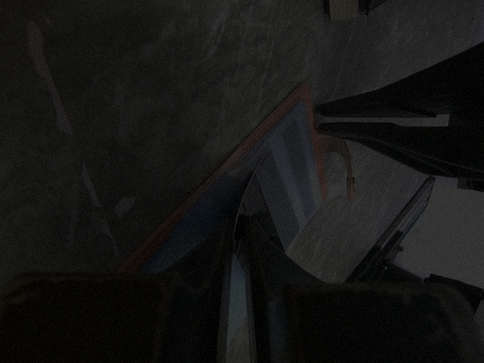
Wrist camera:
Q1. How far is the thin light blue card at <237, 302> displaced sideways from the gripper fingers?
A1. Left: 0.4 centimetres.

